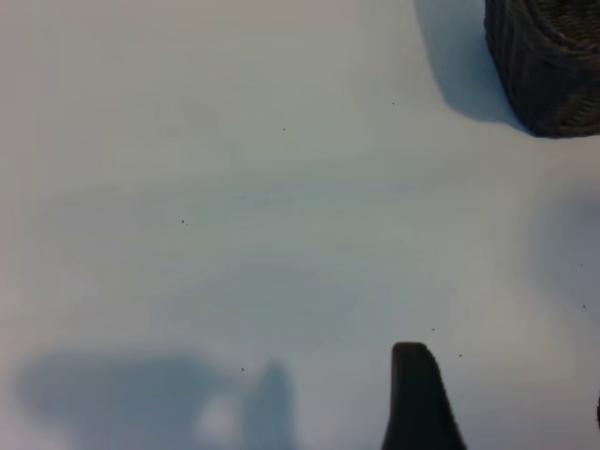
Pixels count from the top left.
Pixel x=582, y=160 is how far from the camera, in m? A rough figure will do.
In camera coordinates, pixel x=582, y=160 has a depth of 0.28 m.
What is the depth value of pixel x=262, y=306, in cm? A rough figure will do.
The distance from the camera to pixel x=262, y=306 is 23 cm.
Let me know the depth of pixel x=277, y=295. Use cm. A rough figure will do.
The camera is separated from pixel x=277, y=295 by 24 cm.
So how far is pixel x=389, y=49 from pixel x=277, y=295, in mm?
A string stretched from pixel x=389, y=49 to pixel x=277, y=295 would measure 174 mm.
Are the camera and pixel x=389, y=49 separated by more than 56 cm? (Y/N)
N.
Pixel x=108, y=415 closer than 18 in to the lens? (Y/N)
Y.
